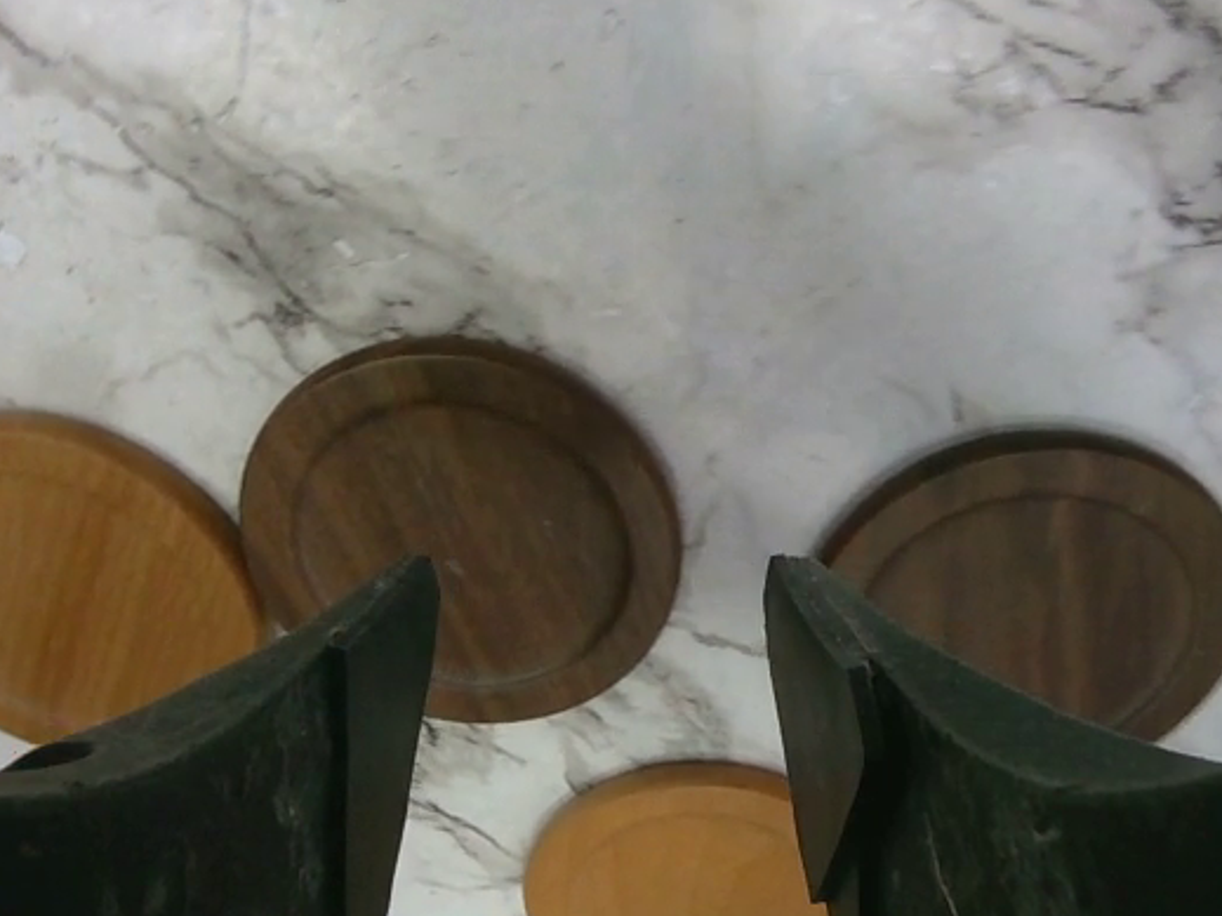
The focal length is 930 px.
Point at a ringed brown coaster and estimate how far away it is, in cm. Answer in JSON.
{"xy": [462, 453], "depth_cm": 17.7}
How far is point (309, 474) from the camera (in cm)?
18.1
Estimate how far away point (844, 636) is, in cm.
10.4
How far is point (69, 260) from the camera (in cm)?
16.9
